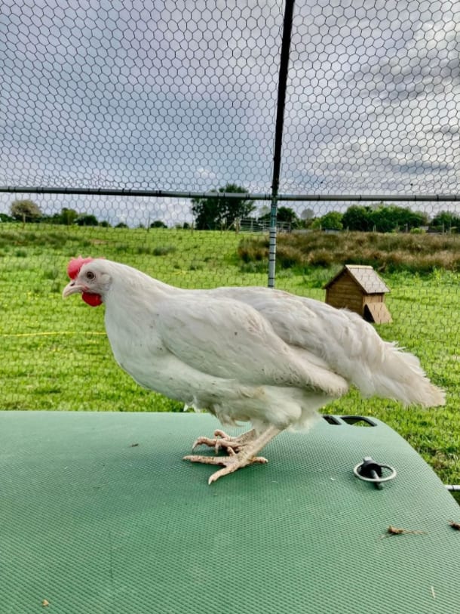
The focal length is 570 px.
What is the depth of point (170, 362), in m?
0.58
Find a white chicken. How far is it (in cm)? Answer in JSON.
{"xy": [243, 354], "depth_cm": 56.9}
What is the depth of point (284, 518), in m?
0.54
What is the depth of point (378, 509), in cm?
56.1
